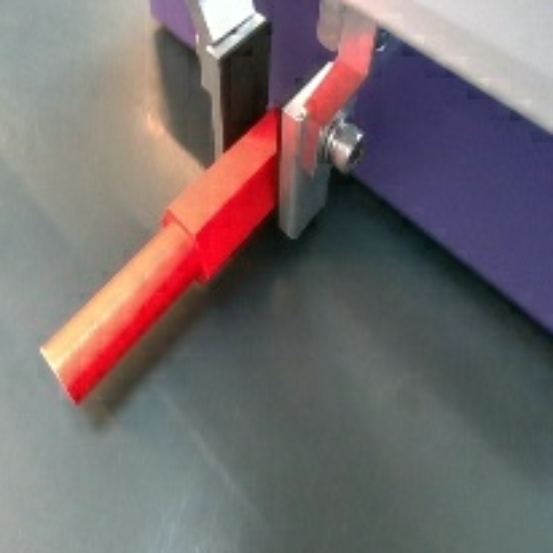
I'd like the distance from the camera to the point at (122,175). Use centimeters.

Somewhere near 16.3 centimeters.

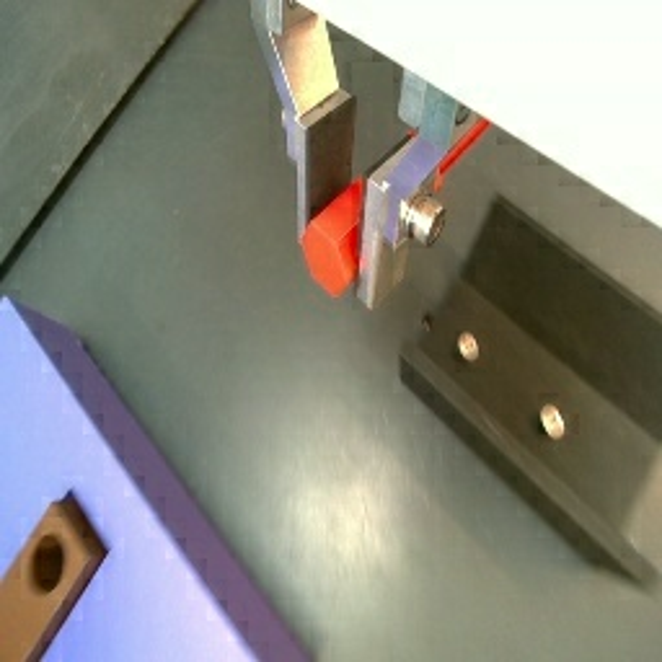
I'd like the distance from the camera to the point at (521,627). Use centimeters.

Somewhere near 19.9 centimeters.

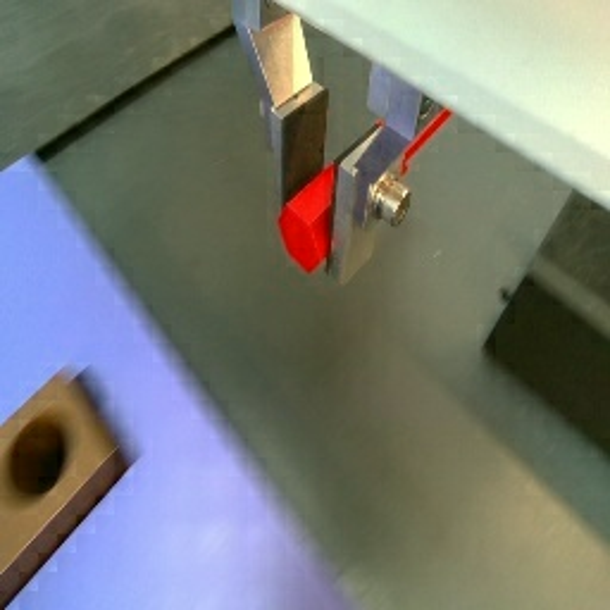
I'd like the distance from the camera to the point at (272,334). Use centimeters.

Somewhere near 19.4 centimeters.

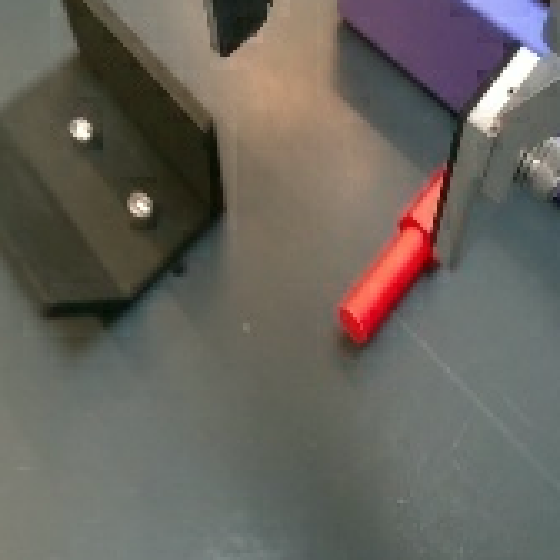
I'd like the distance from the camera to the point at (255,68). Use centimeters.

Somewhere near 29.3 centimeters.

